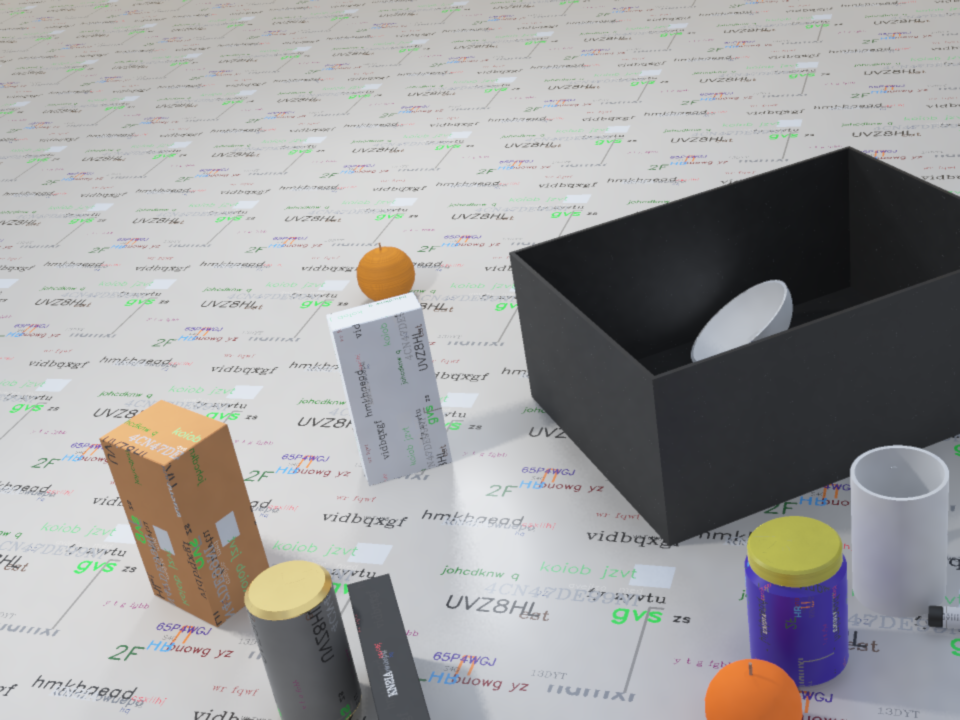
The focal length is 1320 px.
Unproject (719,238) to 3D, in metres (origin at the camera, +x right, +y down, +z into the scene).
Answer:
(0.253, -0.129, 1.394)

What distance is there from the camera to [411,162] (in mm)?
2054

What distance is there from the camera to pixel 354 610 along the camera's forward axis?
99.8 cm

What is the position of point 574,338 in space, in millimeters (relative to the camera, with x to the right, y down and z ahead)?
(87, -20, 1207)

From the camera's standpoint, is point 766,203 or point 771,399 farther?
point 766,203

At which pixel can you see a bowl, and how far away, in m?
[746,320], 1.408 m

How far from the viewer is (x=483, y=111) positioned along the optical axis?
7.254ft

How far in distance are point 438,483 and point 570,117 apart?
1000 mm

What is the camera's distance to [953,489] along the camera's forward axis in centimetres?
115.2

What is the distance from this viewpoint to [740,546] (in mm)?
1129

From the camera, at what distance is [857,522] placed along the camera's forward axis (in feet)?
3.317

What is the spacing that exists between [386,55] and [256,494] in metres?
1.471

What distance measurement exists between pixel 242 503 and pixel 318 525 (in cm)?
13.3

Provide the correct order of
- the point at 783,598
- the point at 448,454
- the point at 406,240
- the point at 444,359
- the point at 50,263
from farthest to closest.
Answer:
the point at 50,263
the point at 406,240
the point at 444,359
the point at 448,454
the point at 783,598

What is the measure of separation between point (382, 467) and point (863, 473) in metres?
0.473

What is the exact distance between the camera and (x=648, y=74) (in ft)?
7.368

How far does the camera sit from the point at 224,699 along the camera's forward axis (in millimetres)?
1063

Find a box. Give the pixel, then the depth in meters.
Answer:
[187, 509], 1.086 meters

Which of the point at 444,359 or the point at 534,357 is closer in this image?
the point at 534,357
